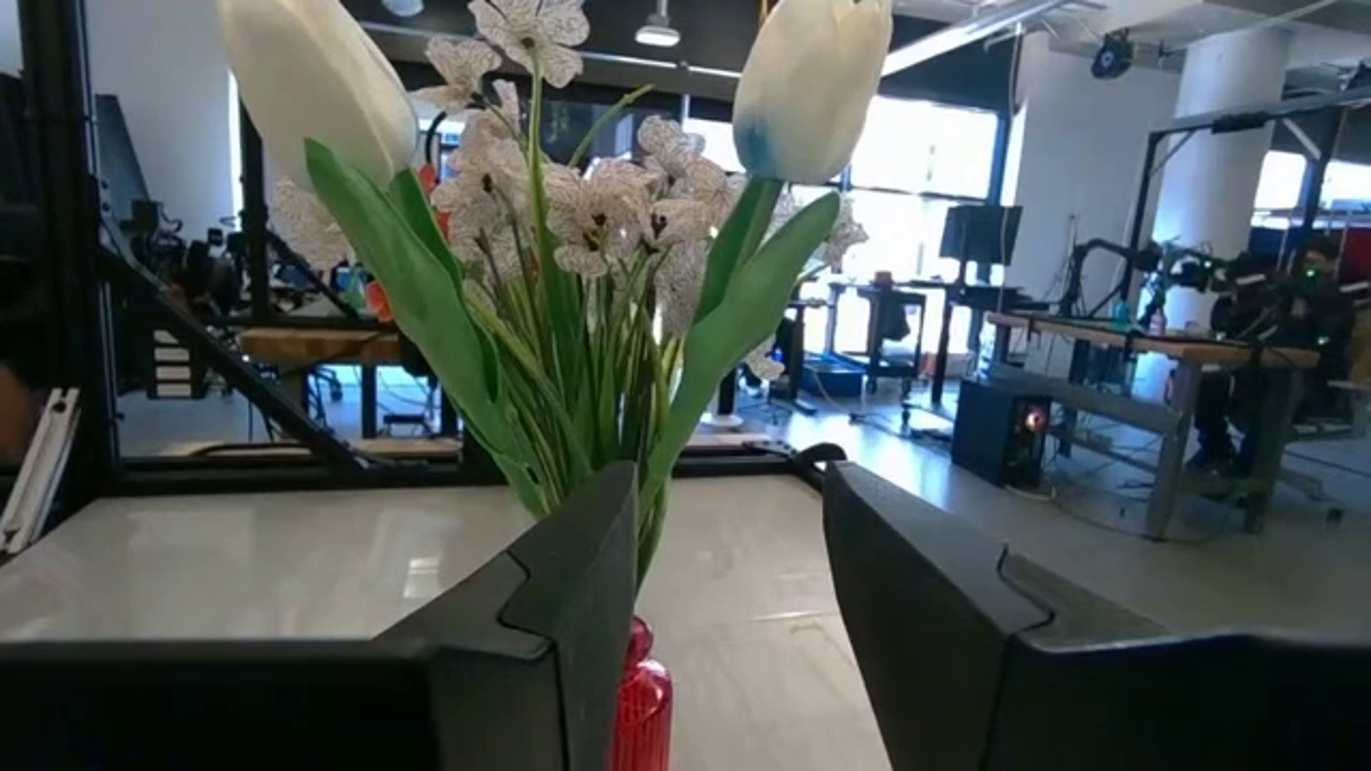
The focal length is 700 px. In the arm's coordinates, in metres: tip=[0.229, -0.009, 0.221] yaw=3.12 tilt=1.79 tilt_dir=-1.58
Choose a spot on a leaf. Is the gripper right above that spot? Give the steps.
Leaf: pixel (735, 328)
Where the gripper would land: below the picture
Offset right in the picture: about 0.002 m
Offset up in the picture: about 0.085 m
Picture right, in the arm's axes = (cos(yaw), sin(yaw)) = (cos(3.12), sin(3.12)) = (-1.000, 0.022)
Picture up, in the arm's axes = (-sin(yaw), cos(yaw)) = (-0.022, -1.000)
Move = offset right * picture right + offset up * picture up = 0.002 * (-1.000, 0.022) + 0.085 * (-0.022, -1.000) = (-0.004, -0.085) m
Target = tip + move = (0.229, -0.009) + (-0.004, -0.085) = (0.225, -0.094) m
Distance to move = sqrt((-0.004)^2 + (-0.085)^2) = 0.085 m
Lined up (within 0.02 m)? 0.085 >= 0.02, so no
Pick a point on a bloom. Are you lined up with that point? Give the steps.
Bloom: pixel (322, 88)
Where the gripper would land: below the picture
Offset right in the picture: about -0.089 m
Offset up in the picture: about 0.045 m
Picture right, in the arm's axes = (cos(yaw), sin(yaw)) = (cos(3.12), sin(3.12)) = (-1.000, 0.022)
Picture up, in the arm's axes = (-sin(yaw), cos(yaw)) = (-0.022, -1.000)
Move = offset right * picture right + offset up * picture up = -0.089 * (-1.000, 0.022) + 0.045 * (-0.022, -1.000) = (0.088, -0.047) m
Target = tip + move = (0.229, -0.009) + (0.088, -0.047) = (0.317, -0.056) m
Distance to move = sqrt(0.088^2 + (-0.047)^2) = 0.100 m
Lined up (within 0.02 m)? 0.100 >= 0.02, so no
